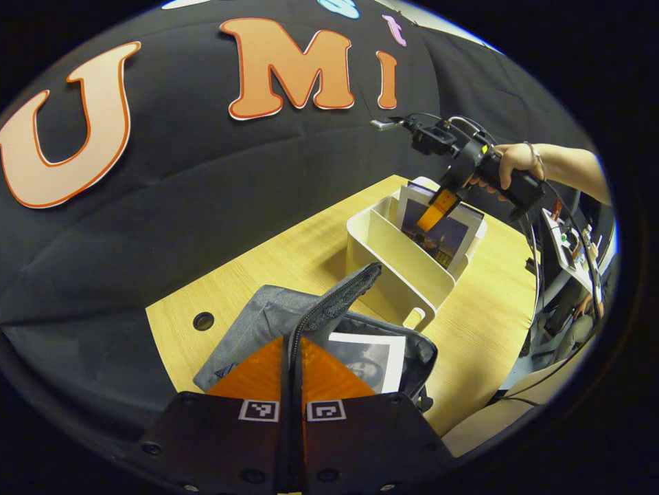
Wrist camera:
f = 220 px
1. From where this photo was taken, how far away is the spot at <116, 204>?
about 242 millimeters
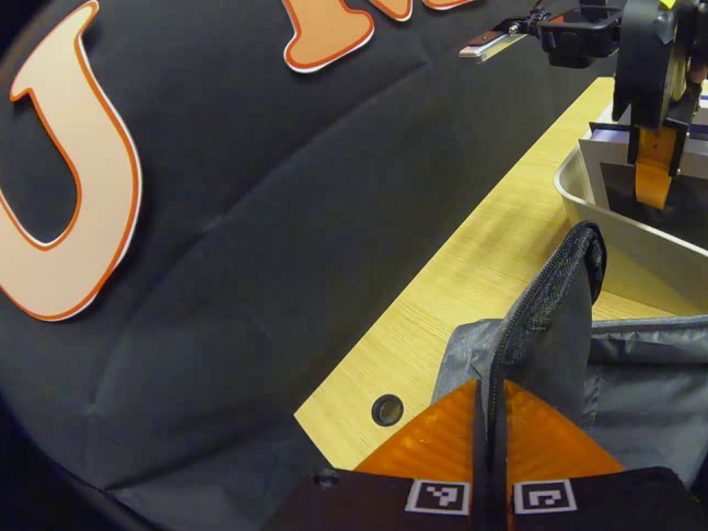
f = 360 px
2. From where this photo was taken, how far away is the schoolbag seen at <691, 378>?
about 195 millimeters
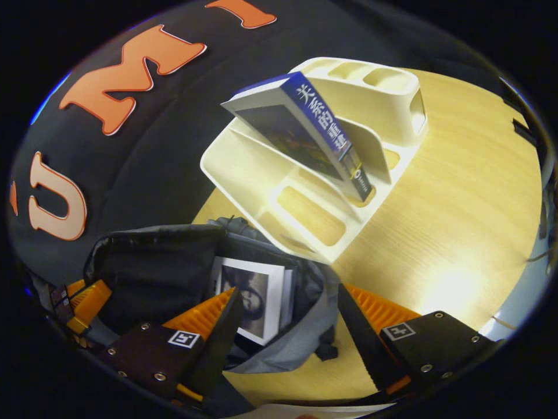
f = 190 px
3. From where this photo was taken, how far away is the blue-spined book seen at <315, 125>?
about 160 millimeters
